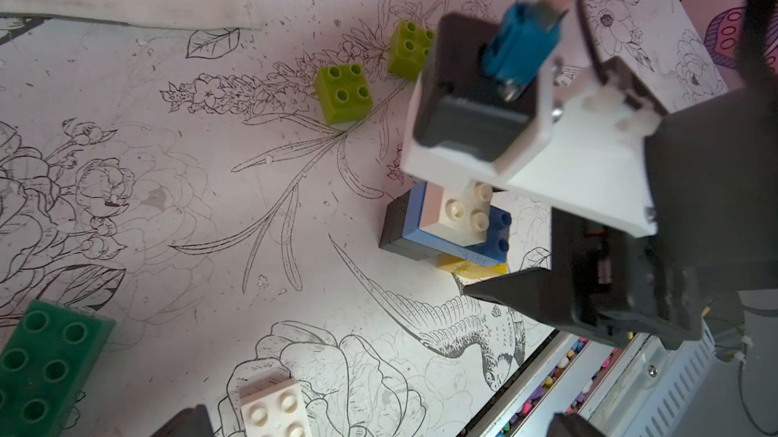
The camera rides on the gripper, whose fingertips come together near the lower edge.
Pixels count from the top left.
how far in front of the tool tip is the loose white brick, along the approach 6.4 cm
If the jaws kept going straight ahead, would they pass within 5 cm of the loose white brick? Nope
So if I just push forward from here, do I pass within 3 cm of the half-built giraffe? Nope
How far does the arm still need to advance before the fingertips are even with the half-built giraffe? 10.9 cm
